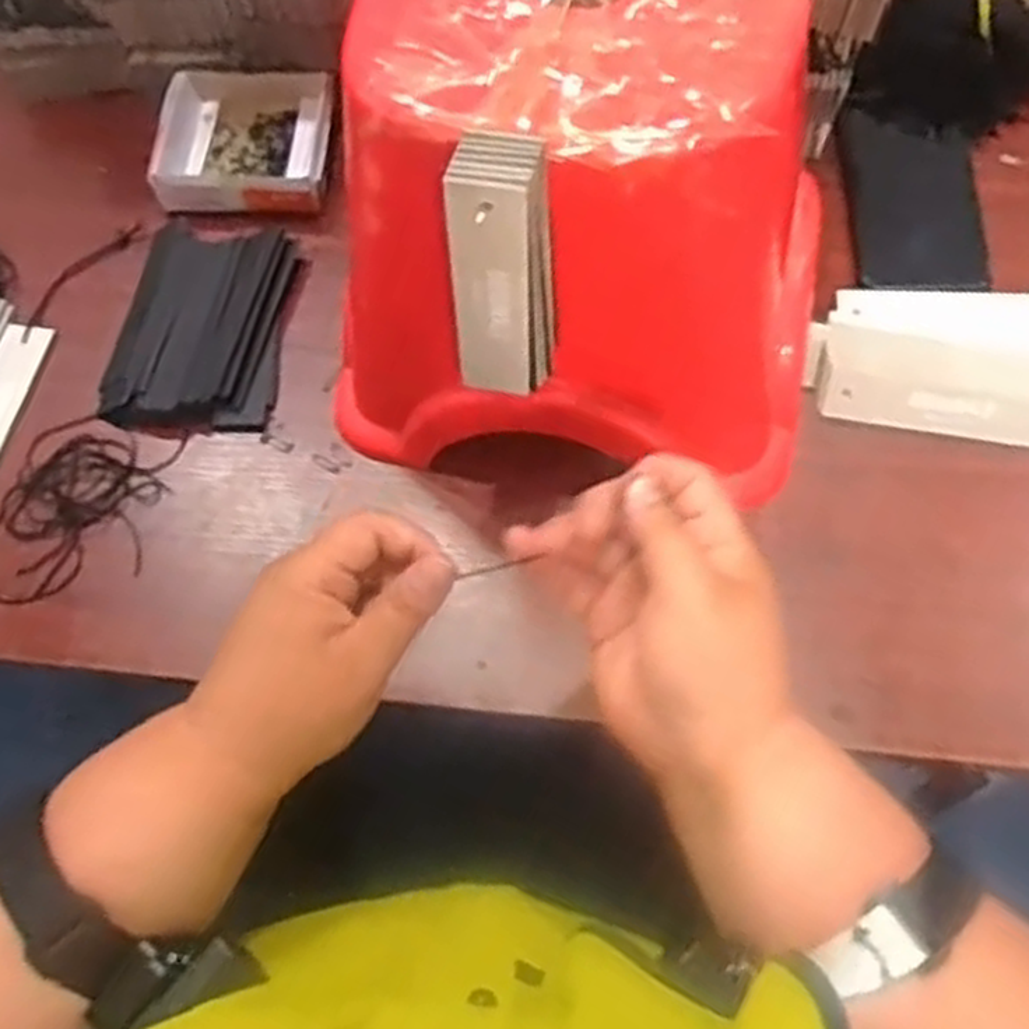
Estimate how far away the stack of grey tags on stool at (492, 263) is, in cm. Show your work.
Edge pixels: (492, 132), (509, 394)
Physical size across the view ≈ 11.3 cm
Size in the image = √((509 − 492)² + (394 − 132)²) = 263 px
Focal length ≈ 1080 px
Depth = focal length × physical size / size in the image = 1080 × 11.3 / 263 = 46.4 cm
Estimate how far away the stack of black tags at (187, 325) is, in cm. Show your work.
Edge pixels: (182, 223), (182, 430)
Physical size across the view ≈ 12.9 cm
Size in the image = 430 − 223 = 207 px
Depth = focal length × physical size / size in the image = 1080 × 12.9 / 207 = 67.3 cm
